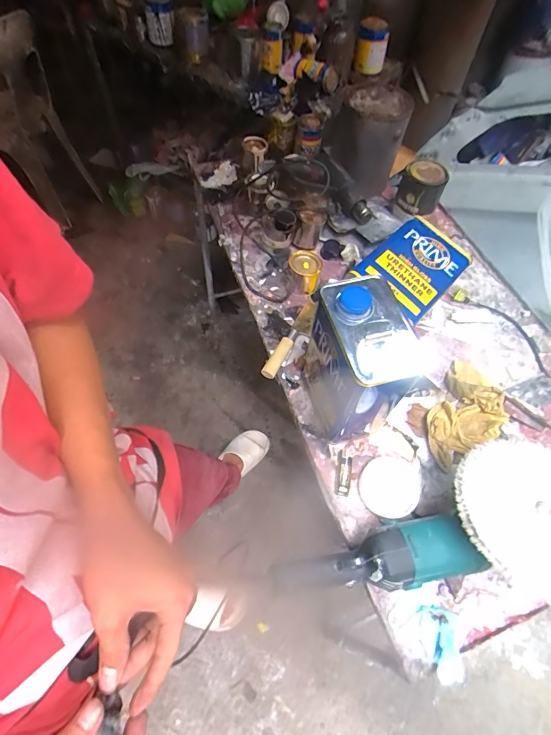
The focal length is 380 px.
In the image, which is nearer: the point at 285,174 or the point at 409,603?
the point at 409,603

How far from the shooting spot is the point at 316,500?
130.7 cm

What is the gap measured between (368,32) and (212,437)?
1.606 meters

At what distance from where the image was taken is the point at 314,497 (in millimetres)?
1314

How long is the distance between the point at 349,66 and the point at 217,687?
2046mm

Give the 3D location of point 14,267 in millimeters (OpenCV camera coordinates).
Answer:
(-198, -76, 288)

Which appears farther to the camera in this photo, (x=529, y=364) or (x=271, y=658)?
(x=271, y=658)

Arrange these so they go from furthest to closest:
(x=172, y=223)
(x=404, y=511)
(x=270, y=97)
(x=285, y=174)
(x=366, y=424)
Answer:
(x=172, y=223)
(x=270, y=97)
(x=285, y=174)
(x=366, y=424)
(x=404, y=511)

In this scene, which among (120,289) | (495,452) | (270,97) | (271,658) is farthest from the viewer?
(120,289)

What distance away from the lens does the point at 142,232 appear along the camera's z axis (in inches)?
79.44

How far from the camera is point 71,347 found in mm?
335

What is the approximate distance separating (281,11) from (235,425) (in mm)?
1529

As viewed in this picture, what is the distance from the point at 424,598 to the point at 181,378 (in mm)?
1169

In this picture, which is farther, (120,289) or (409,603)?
(120,289)

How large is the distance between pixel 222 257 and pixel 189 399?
0.686m

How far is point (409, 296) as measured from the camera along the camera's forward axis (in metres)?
0.743

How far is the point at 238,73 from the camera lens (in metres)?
1.350

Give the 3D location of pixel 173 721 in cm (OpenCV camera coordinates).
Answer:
(-26.5, 92.2, 98.6)

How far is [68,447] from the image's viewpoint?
0.306 metres

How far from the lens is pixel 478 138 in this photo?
59.62 inches

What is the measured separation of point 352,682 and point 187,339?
1.296 meters

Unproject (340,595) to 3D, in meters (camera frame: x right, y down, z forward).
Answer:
(0.187, 0.661, 1.098)

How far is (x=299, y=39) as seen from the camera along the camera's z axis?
4.520 feet
